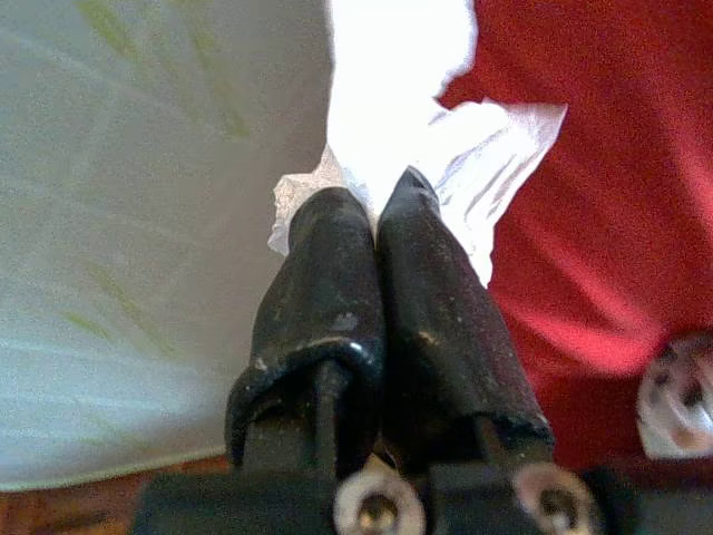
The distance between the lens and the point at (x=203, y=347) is 0.483 m.
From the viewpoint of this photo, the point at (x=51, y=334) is 0.407 m away.
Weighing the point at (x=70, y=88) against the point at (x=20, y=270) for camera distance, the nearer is the point at (x=70, y=88).
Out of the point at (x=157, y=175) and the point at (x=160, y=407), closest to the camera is the point at (x=157, y=175).
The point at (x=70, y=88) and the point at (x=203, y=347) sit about 0.305 m from each other.
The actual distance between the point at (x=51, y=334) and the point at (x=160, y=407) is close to 0.210 m.
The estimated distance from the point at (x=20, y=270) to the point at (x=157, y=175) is 0.141 m.
